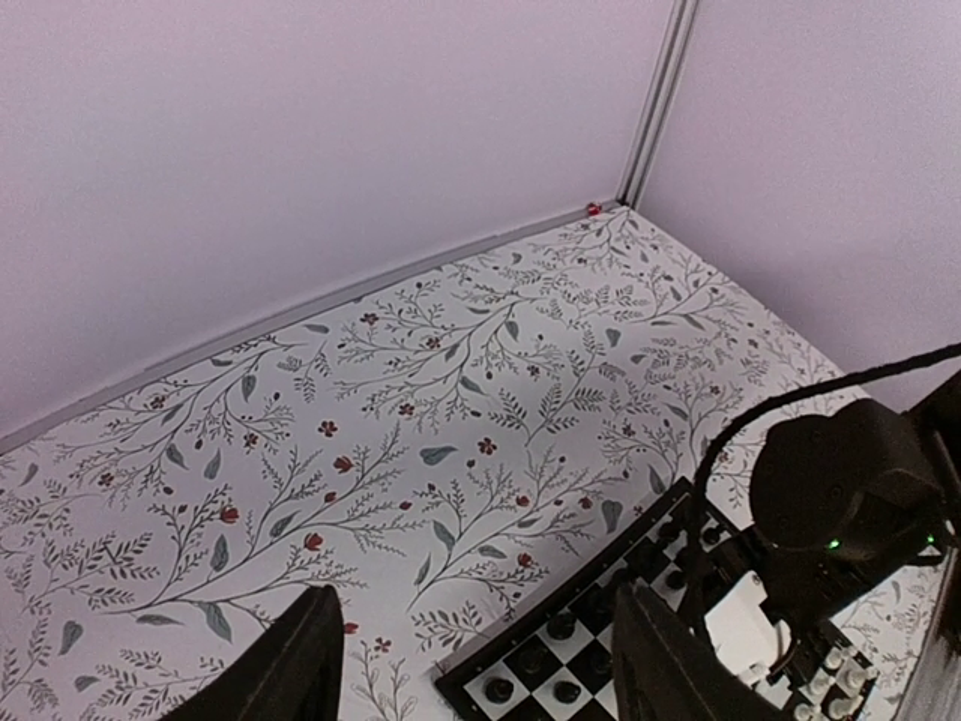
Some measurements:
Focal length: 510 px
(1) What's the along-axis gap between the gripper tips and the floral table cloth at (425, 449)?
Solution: 11.7 in or so.
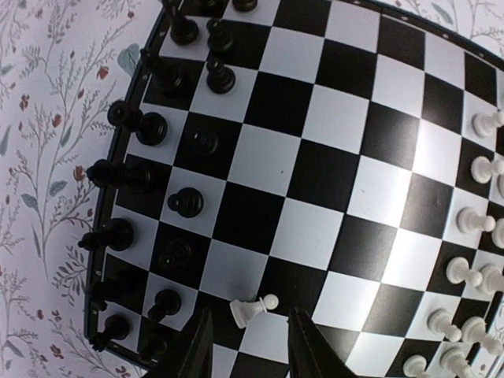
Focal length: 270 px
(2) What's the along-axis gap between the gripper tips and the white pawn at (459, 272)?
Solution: 0.8 in or so.
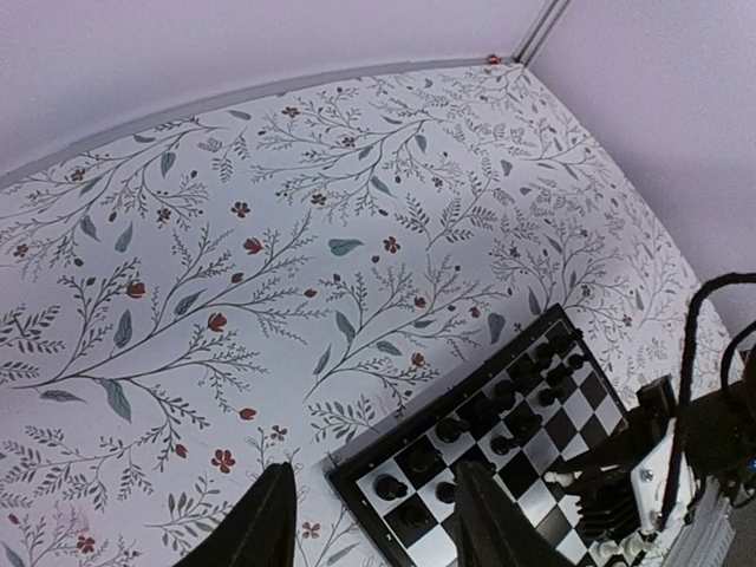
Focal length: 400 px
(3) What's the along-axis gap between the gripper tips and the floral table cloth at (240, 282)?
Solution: 8.7 in or so.
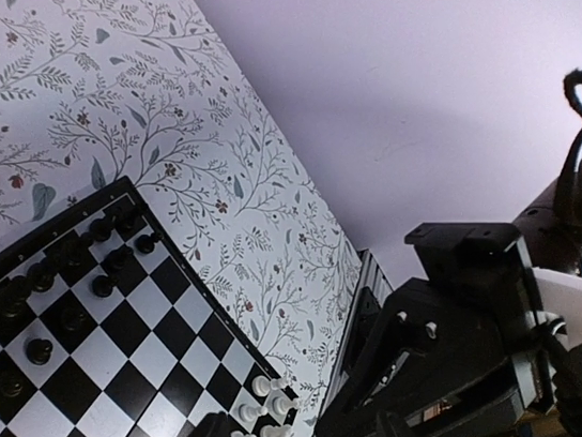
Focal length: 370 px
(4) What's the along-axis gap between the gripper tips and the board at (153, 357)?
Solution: 4.8 in or so.
